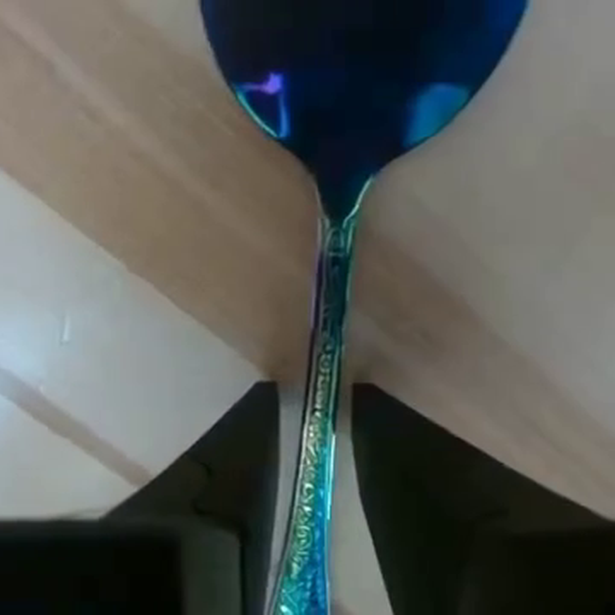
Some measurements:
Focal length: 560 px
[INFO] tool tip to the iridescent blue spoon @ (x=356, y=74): 0.060m.
